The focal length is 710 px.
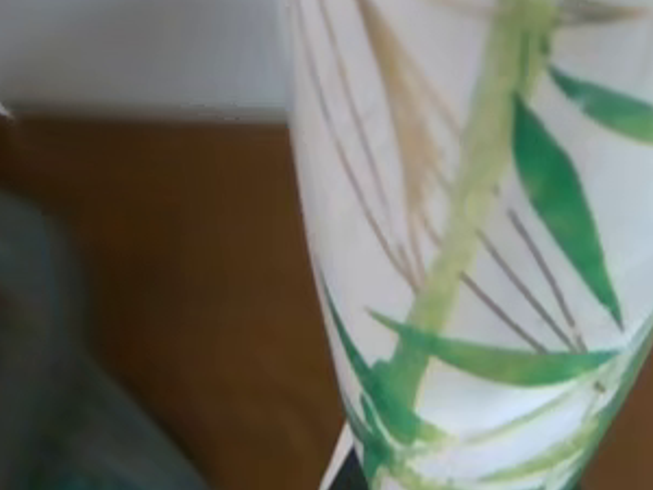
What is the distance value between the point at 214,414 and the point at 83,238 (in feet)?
0.72

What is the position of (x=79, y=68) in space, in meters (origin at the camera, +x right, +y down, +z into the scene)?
(-0.224, -0.165, 0.697)

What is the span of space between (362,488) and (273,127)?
0.61m

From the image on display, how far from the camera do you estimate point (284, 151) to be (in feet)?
2.13

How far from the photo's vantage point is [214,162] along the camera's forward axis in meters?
0.67

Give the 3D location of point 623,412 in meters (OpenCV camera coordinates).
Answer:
(0.197, 0.113, 0.452)

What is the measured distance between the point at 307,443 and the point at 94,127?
398 mm

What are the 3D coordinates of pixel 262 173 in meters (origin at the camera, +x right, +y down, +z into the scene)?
(-0.054, -0.064, 0.645)

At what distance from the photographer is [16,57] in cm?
70.8

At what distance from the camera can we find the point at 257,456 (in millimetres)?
510

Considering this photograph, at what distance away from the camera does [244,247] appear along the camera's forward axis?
60.6cm

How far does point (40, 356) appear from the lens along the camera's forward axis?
0.809 feet

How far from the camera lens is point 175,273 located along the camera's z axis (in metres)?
0.61

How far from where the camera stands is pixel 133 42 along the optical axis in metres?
0.65

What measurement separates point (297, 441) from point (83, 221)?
0.29 m

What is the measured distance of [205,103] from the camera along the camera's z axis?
0.70m
